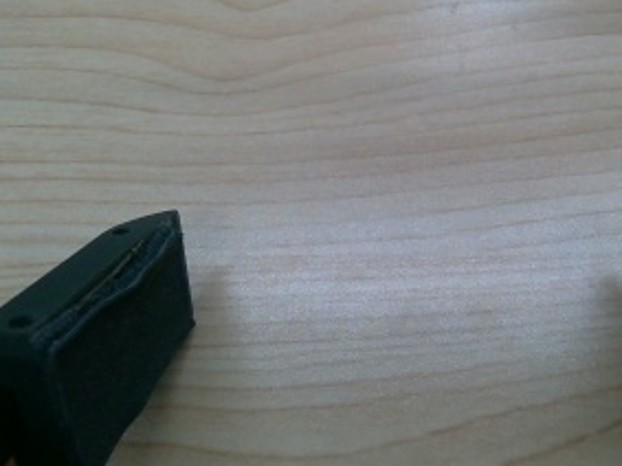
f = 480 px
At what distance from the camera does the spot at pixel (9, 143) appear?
Approx. 4.9 inches
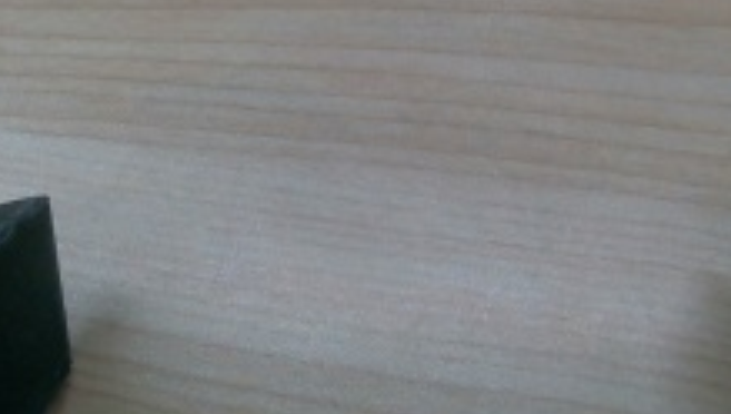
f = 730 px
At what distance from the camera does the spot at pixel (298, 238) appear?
Approx. 4.1 inches
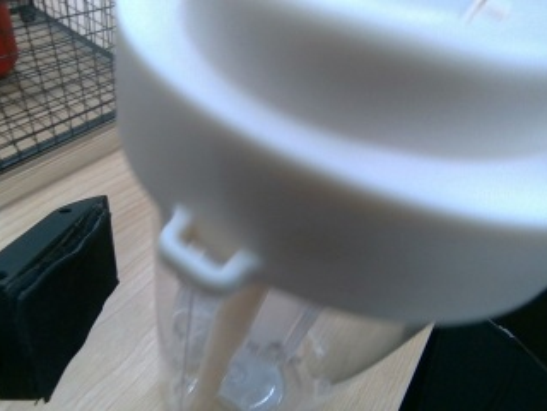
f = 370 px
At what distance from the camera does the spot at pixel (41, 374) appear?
Approx. 2.5 inches
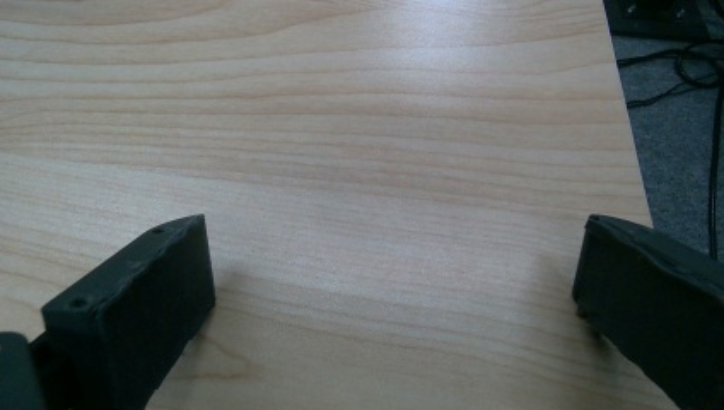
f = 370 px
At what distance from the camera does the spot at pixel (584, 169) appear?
Approx. 4.5 inches
